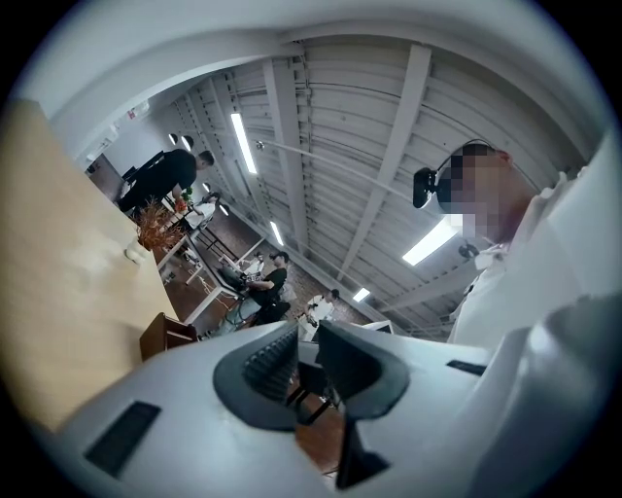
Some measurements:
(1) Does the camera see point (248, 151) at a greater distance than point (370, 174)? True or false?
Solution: True.
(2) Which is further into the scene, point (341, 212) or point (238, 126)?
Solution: Point (341, 212).
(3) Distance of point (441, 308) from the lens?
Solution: 2.45 metres.
